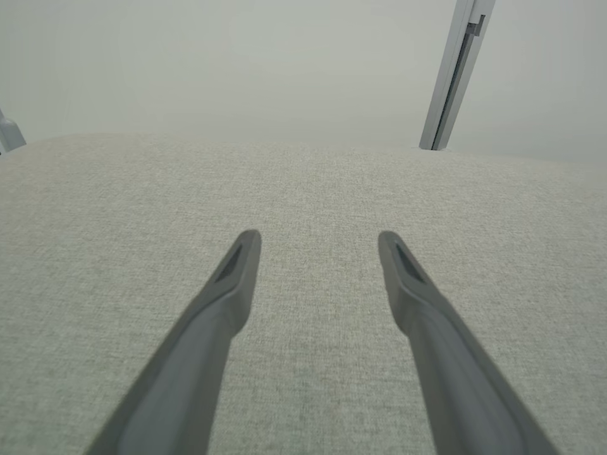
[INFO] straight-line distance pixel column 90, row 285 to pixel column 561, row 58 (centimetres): 81
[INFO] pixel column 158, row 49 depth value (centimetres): 63
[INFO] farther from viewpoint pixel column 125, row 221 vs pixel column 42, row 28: pixel column 42, row 28
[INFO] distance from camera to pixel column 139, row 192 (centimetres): 29
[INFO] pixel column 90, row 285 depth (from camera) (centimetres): 20
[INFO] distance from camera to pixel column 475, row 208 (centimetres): 26
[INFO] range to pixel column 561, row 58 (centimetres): 54
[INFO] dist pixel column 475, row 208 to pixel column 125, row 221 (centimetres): 29
